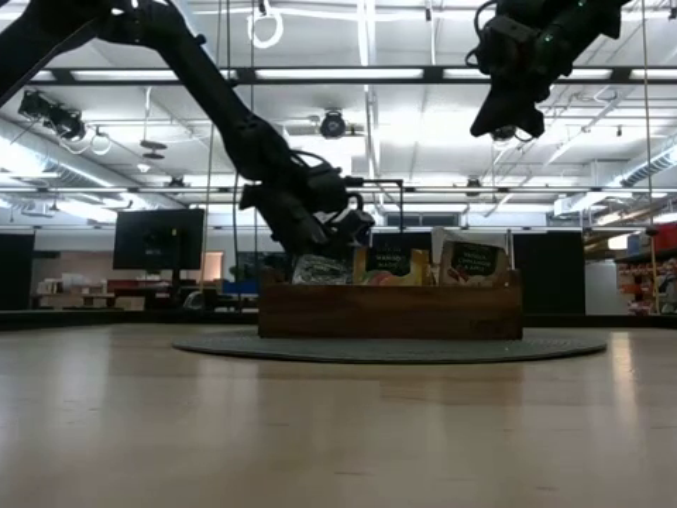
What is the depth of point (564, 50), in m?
0.542
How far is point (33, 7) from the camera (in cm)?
45.3
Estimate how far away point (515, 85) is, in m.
0.539
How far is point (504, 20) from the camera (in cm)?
50.0
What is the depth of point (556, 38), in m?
0.545
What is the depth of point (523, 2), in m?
0.588
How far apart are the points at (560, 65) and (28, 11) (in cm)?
57.2
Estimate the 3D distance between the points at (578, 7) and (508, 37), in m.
0.130
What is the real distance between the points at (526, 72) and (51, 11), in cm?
50.5
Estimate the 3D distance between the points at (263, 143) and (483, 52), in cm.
30.7
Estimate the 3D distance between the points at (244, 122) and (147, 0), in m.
0.163
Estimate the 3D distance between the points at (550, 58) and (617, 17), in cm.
8.6
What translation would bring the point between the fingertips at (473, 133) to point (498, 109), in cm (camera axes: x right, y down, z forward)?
2.7, -2.4, -2.0
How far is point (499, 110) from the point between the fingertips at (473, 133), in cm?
4.1
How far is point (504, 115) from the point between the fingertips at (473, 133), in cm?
4.2
